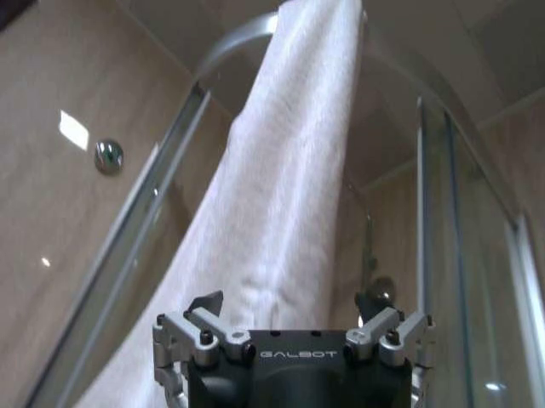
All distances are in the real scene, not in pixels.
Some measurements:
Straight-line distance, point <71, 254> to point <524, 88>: one hundred fifty-one centimetres.
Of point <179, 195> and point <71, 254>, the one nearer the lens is point <71, 254>.
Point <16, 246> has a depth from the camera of eighty centimetres.
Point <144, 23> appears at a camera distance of one hundred eleven centimetres.
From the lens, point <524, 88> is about ninety-two centimetres away.
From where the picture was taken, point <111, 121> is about one hundred centimetres away.
